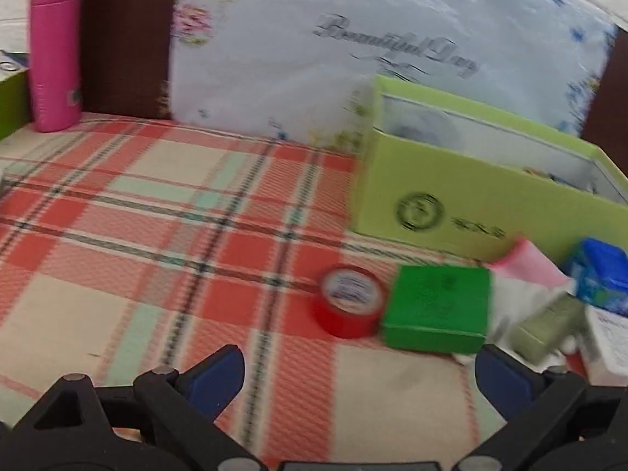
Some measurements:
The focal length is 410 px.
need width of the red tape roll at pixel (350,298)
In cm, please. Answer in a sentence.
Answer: The red tape roll at pixel (350,298) has a width of 4.1 cm.
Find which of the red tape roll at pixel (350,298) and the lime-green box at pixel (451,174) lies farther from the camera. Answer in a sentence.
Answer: Depth comparison of the red tape roll at pixel (350,298) and the lime-green box at pixel (451,174): the farther is the lime-green box.
